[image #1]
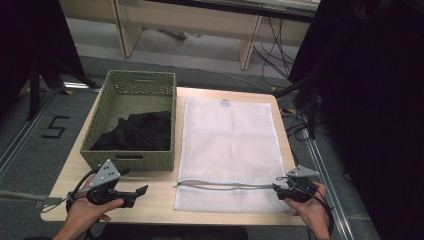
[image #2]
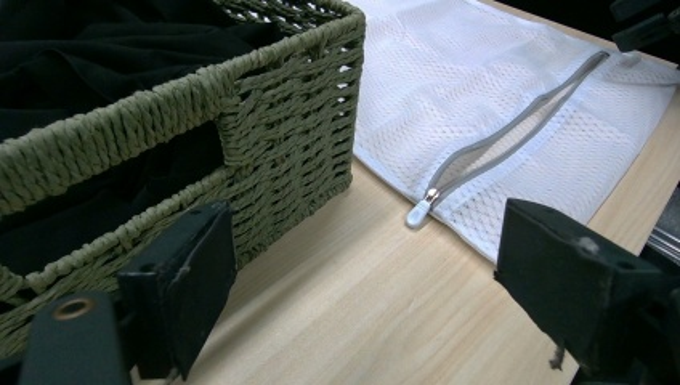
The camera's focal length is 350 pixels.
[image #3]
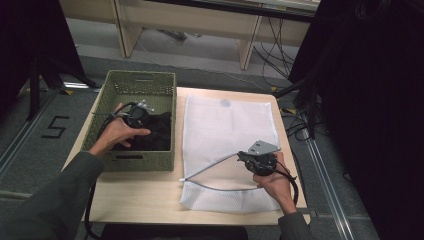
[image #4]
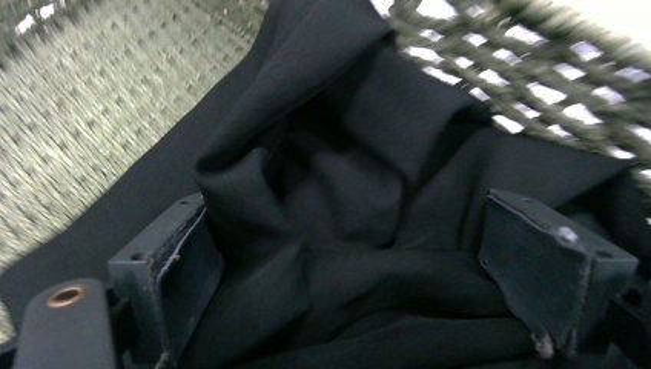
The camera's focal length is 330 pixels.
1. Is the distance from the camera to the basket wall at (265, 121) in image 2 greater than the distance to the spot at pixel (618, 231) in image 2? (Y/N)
N
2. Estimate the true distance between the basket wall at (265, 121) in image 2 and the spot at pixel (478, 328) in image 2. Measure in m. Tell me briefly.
Around 0.156 m, point to point.
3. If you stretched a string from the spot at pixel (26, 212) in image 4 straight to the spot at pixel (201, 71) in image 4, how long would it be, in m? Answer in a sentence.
It comes to 0.129 m.
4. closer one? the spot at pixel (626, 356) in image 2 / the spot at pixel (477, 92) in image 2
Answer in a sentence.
The closer one is the spot at pixel (626, 356) in image 2.
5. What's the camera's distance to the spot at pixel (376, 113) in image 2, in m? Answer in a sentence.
It's about 0.316 m away.
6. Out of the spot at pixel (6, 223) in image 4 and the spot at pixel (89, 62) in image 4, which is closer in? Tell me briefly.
Should be the spot at pixel (6, 223) in image 4.
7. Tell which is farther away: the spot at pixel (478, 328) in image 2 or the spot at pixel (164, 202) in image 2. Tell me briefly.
The spot at pixel (478, 328) in image 2, by depth.
